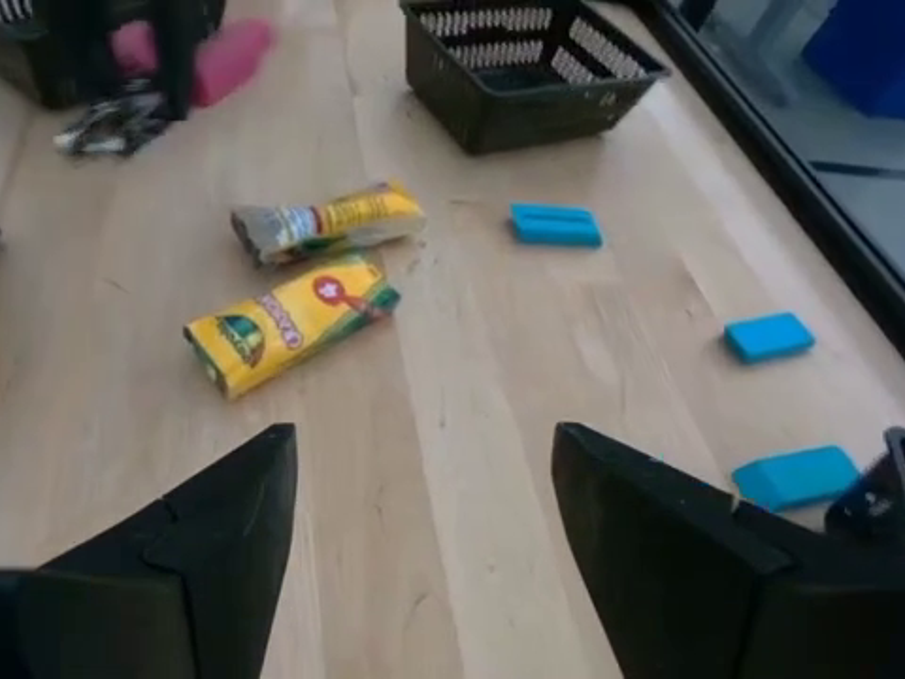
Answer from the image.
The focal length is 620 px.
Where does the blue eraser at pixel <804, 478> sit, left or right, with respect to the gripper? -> Right
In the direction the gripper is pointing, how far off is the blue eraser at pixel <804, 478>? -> 14 centimeters
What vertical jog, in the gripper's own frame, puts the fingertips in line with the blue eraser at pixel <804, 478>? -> 10 centimeters down
